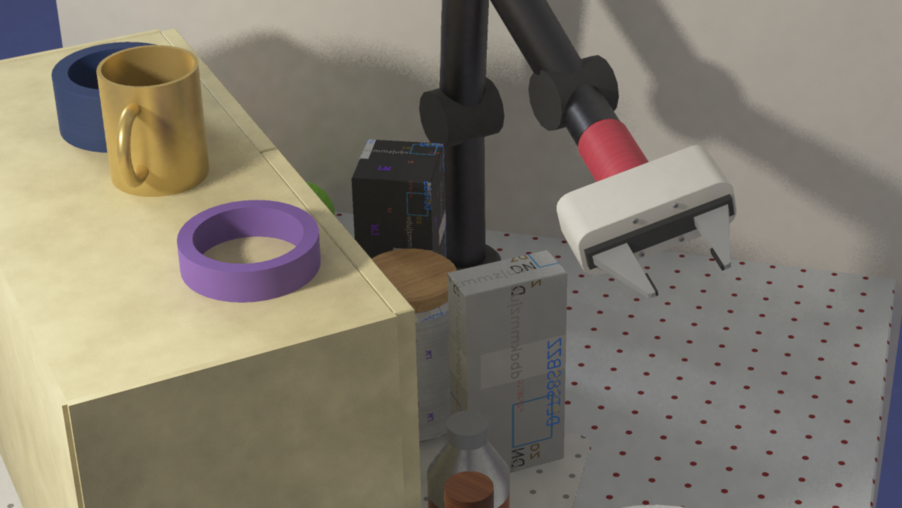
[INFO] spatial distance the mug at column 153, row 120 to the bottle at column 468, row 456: 33 cm.
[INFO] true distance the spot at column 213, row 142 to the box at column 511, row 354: 29 cm.
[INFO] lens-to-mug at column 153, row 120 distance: 128 cm.
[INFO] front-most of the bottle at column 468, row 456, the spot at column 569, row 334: The bottle at column 468, row 456.
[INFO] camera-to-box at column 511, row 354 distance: 139 cm.
